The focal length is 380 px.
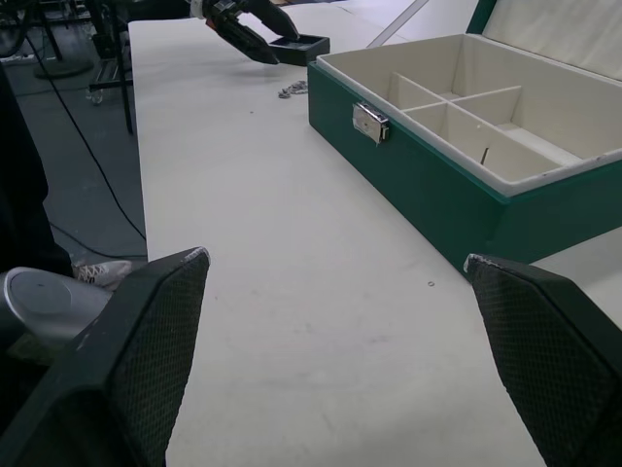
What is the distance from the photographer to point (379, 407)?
15.9 centimetres

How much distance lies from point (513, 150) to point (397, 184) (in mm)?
87

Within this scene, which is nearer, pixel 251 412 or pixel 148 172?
pixel 251 412

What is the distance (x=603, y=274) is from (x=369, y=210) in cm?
14.0

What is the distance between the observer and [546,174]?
18.0 centimetres

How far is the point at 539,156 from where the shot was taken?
24.1cm

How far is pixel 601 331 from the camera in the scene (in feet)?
0.204

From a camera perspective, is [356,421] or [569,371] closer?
[569,371]

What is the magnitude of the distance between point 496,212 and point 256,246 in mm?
137

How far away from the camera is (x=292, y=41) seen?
19.88 inches

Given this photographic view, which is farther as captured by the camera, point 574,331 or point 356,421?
point 356,421

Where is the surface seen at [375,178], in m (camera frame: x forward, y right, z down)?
(0.276, 0.048, -0.041)

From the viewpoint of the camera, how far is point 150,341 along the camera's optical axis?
0.214 ft

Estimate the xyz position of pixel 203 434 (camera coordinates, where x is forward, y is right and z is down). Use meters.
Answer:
(0.153, -0.043, 0.081)

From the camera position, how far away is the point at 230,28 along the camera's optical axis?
45.5 centimetres

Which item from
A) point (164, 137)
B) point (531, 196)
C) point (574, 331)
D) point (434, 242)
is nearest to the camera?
point (574, 331)

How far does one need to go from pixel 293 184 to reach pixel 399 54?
183mm

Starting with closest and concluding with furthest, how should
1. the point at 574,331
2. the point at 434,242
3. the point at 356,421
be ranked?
1. the point at 574,331
2. the point at 356,421
3. the point at 434,242

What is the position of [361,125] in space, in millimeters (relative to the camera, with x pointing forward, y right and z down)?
(264, 36, -76)

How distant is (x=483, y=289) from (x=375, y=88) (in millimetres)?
317

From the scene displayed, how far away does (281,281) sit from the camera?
215 millimetres

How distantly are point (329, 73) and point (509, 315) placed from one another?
0.270m

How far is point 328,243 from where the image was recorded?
0.783 feet
